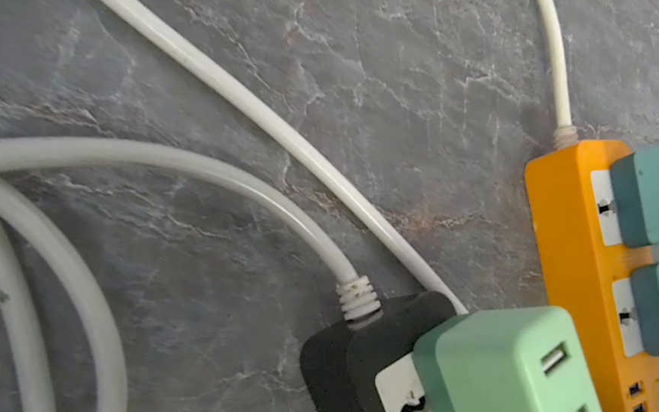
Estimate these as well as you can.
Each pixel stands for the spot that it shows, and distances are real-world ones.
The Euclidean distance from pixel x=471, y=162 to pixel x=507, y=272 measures 5 centimetres.
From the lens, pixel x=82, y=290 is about 14 centimetres away.
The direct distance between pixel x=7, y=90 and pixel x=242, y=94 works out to 6 centimetres.
